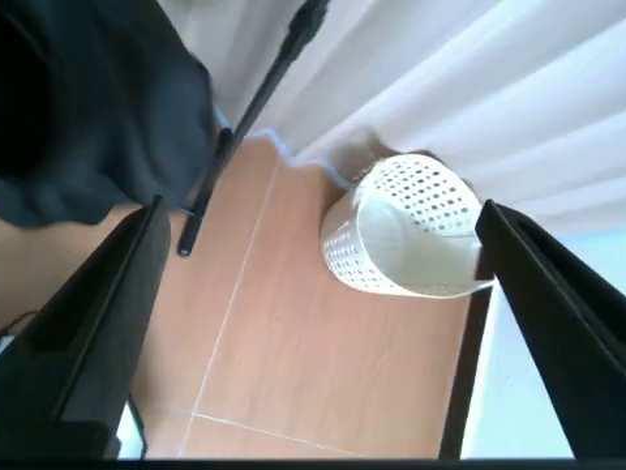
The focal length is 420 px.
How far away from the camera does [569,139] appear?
87.1 cm

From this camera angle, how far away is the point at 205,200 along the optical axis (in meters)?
1.182

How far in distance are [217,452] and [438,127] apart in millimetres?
990

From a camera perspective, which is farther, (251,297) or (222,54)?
(251,297)

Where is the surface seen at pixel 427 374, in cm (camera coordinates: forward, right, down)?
(140.8, 37.3, 45.6)

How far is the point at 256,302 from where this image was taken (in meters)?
1.223

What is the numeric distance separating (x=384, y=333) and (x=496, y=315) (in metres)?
0.374

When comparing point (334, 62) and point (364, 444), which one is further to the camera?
point (364, 444)

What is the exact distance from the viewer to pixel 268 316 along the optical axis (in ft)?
4.030

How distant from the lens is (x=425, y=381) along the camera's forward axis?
1401 millimetres

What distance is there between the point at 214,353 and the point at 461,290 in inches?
27.16

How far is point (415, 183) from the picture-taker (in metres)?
1.244

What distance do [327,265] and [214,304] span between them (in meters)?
0.364

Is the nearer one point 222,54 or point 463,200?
point 222,54

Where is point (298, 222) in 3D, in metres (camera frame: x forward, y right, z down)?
(1.315, -0.048, -0.039)

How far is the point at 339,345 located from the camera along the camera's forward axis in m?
1.302

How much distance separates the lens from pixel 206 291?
117.2cm

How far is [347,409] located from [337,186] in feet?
2.278

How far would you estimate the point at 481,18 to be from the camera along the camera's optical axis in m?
0.612

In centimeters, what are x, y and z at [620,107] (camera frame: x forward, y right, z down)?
(75.7, 53.6, -22.2)

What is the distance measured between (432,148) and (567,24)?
1.573 feet
